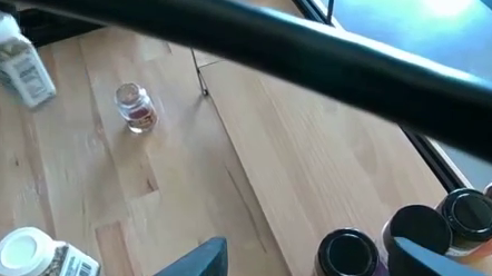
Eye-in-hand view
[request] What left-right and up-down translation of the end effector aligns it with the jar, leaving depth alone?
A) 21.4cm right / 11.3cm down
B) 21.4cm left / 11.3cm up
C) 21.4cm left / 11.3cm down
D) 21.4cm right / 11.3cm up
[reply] C
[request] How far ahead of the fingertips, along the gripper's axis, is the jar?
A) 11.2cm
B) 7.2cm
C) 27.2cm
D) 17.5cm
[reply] D
